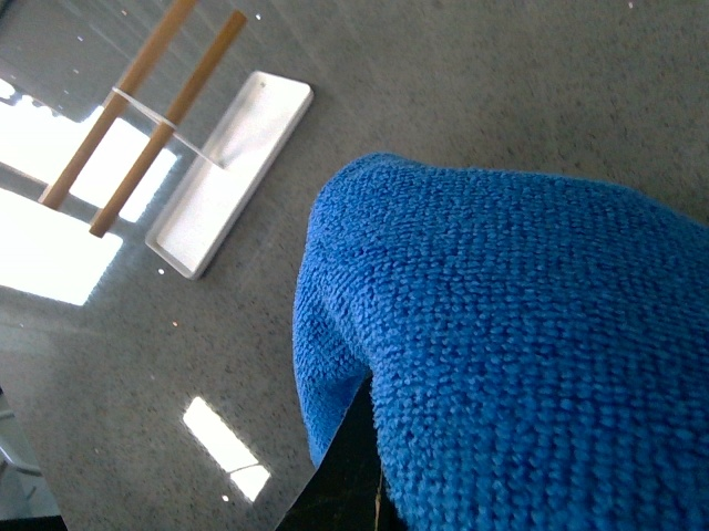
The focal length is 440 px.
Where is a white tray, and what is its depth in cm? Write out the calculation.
Location: (207, 201)
Edge pixels: (168, 263), (287, 79)
Span in pixels = √((287 − 168)² + (263 − 79)²) = 219 px
Actual span ≈ 24.4 cm
Depth = focal length × actual span ÷ span in pixels = 440 × 24.4 ÷ 219 = 49.0 cm
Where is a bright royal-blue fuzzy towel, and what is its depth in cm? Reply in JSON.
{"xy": [523, 312], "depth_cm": 6.0}
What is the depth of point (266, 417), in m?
0.361
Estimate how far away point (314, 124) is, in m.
0.465
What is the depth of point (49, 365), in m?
0.522
